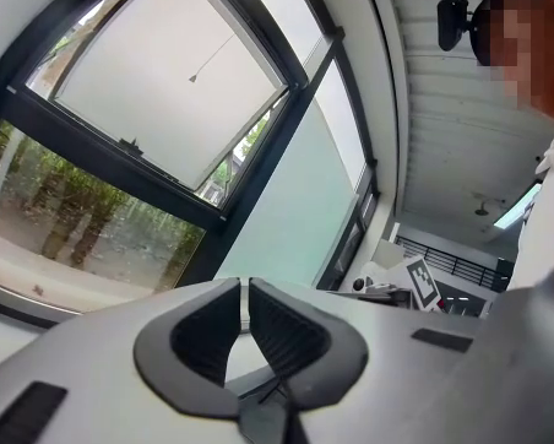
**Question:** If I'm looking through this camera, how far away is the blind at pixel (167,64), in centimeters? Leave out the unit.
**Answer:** 49.5

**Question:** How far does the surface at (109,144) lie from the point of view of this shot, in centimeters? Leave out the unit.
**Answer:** 35.4

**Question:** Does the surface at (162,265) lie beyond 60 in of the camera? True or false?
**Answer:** false

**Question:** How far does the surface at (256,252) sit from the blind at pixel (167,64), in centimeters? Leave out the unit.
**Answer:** 110.1

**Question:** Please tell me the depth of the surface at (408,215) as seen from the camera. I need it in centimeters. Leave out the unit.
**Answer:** 377.2

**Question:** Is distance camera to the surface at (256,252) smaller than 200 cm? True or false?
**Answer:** true

